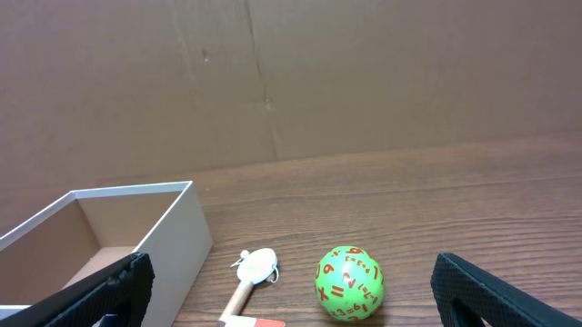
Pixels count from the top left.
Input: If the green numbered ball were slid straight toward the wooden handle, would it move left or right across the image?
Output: Left
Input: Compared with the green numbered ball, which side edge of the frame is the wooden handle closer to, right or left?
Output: Left
